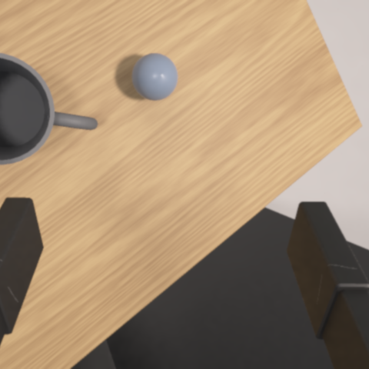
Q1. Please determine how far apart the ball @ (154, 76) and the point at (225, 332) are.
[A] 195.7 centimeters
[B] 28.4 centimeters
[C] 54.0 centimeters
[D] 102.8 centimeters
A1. C

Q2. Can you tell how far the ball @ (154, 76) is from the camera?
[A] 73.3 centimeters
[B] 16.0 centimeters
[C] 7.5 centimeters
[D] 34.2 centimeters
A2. D

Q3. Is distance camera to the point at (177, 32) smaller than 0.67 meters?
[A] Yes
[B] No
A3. A

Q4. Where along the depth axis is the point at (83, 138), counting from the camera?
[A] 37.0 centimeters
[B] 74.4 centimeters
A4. A

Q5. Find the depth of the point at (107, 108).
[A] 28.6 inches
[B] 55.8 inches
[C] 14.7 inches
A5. C

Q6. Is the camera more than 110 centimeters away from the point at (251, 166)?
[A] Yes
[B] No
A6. B

